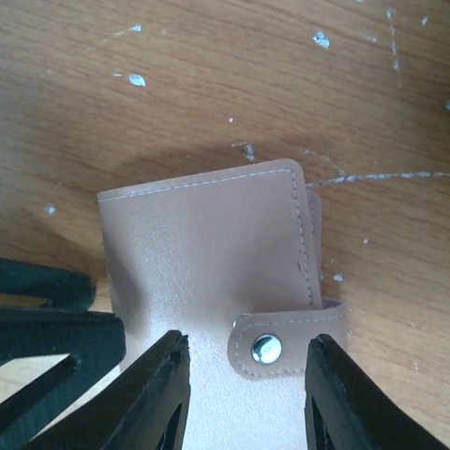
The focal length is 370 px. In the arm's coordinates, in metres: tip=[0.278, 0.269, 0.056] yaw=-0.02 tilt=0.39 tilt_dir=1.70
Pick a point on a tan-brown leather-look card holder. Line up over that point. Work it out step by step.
Tan-brown leather-look card holder: pixel (212, 252)
Spot straight below the gripper: (255, 323)
Gap right in the image ≈ -0.014 m
Gap up in the image ≈ 0.021 m
Image right, in the arm's axes = (cos(yaw), sin(yaw)) = (cos(-0.02), sin(-0.02)) = (1.000, -0.020)
Image up, in the arm's axes = (-sin(yaw), cos(yaw)) = (0.020, 1.000)
Move = gap right · image right + gap up · image up = -0.014 · (1.000, -0.020) + 0.021 · (0.020, 1.000) = (-0.014, 0.021) m
Goal = tip + move = (0.278, 0.269) + (-0.014, 0.021) = (0.264, 0.290) m
Length of the move = √((-0.014)² + 0.021²) = 0.025 m
Lined up to begin with (within 0.02 m)? 0.025 ≥ 0.02, so no
